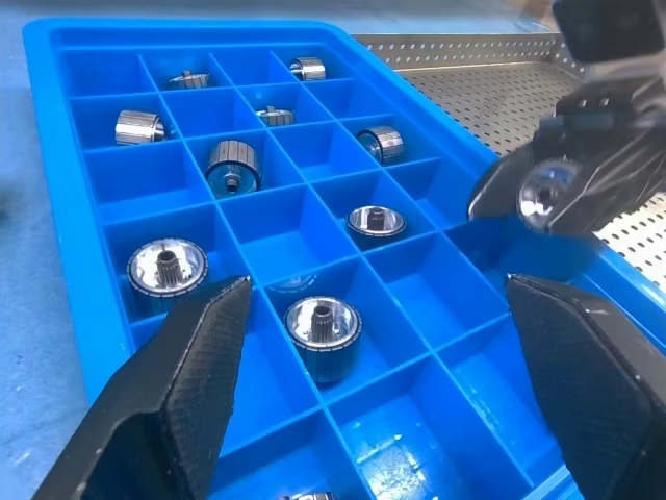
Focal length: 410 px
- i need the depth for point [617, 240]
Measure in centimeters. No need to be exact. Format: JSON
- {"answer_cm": 31}
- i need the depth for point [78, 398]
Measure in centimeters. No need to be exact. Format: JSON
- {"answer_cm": 16}
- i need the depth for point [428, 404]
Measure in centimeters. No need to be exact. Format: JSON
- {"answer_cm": 17}
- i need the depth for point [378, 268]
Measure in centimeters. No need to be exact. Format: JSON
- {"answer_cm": 21}
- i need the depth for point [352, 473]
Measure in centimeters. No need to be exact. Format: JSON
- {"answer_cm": 13}
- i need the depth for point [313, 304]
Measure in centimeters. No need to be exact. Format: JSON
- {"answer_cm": 18}
